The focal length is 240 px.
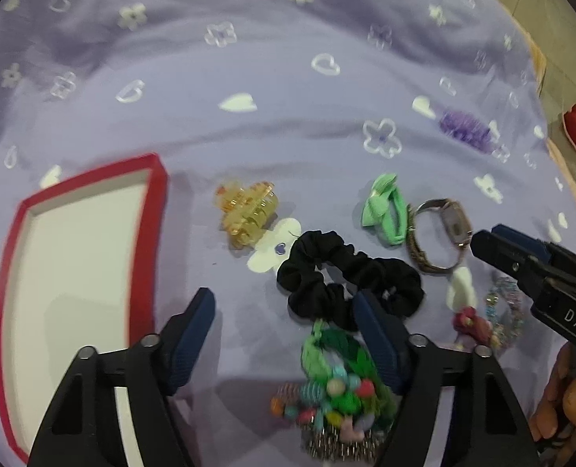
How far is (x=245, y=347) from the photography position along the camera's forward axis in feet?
0.422

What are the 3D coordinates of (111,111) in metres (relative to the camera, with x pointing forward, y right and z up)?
(0.197, -0.202, 0.139)

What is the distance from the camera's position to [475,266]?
0.519 feet

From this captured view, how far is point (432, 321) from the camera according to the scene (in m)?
0.139

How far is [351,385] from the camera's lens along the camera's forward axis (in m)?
0.107

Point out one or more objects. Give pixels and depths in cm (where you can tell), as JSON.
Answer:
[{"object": "purple bedspread", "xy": [255, 69], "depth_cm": 23.3}, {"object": "green bead bracelet", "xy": [338, 387]}, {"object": "wristwatch", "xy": [439, 234], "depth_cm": 16.9}, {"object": "green hair tie", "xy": [386, 206]}, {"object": "black scrunchie", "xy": [349, 275], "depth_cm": 13.7}]

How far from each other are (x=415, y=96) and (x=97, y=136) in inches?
15.82

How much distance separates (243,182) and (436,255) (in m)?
0.158

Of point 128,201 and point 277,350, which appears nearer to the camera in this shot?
point 277,350

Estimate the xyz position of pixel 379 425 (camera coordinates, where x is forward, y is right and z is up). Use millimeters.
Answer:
(99, 52, -109)

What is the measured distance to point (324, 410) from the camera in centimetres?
10.3

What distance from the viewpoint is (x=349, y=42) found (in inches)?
10.62

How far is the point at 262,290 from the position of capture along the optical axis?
14.6cm

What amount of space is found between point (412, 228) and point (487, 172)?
0.166m

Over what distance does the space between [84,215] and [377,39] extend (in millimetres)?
452

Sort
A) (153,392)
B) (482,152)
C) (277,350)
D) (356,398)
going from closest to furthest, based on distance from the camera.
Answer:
(153,392) < (356,398) < (277,350) < (482,152)

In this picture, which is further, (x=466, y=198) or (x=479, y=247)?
(x=466, y=198)

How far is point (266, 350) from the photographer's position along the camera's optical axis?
12.9 cm
